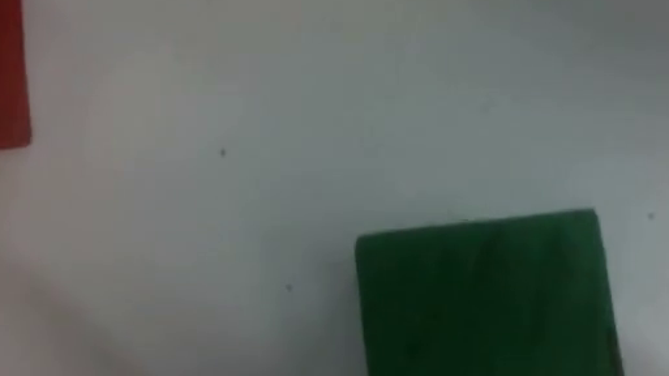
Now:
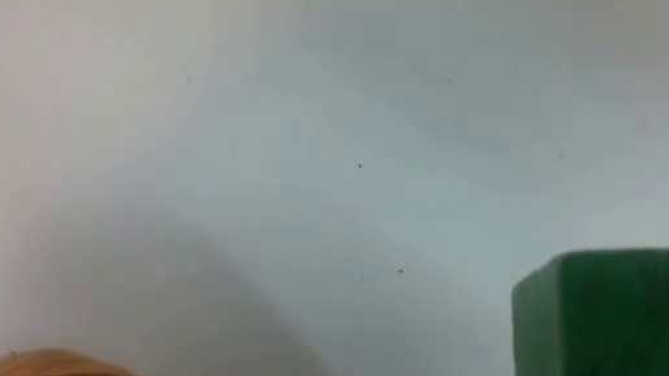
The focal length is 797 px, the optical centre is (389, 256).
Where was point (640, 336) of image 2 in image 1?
moved
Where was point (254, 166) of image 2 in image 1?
[77, 161]
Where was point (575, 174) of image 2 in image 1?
[498, 133]
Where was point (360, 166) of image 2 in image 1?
[217, 149]
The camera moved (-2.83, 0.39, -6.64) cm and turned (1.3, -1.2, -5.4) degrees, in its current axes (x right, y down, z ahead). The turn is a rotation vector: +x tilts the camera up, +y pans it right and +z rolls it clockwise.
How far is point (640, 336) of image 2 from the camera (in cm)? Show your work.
Match in image 1: it moved, so can't triangulate
Depth by eye ≈ 8.8 cm
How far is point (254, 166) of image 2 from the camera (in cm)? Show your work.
Match in image 1: (77, 161)
Lens distortion: small
Without the rotation = (77, 161) rotated by (-1.3, 1.2, 5.4) degrees = (106, 152)
Disparity in x = 106 - 254 = -148 px
Pixels from centre = 106 - 389 = -283 px
Depth = (focal length * move right - pixels from centre * move ahead) / disparity = (797 * (-2.83) - (-283) * (-6.64)) / (-148) = (-2255.51 - 1879.12) / (-148) = -4134.63 / (-148) = 27.9 cm
